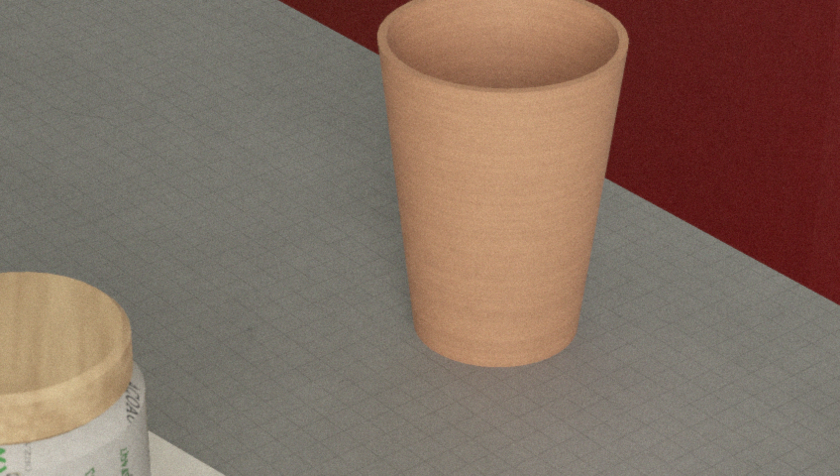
depth at pixel (558, 51): 78cm.
camera range to pixel (611, 228): 86cm.
point-to-point distance pixel (546, 350)–the cup at (499, 166): 8cm.
farther from viewpoint the cup at (499, 166) vs pixel (186, 225): Pixel (186, 225).
pixel (218, 311) depth value: 81cm.
estimated depth of pixel (66, 309): 61cm.
pixel (407, 114) depth: 74cm.
direct distance pixel (218, 311)–pixel (186, 225): 6cm.
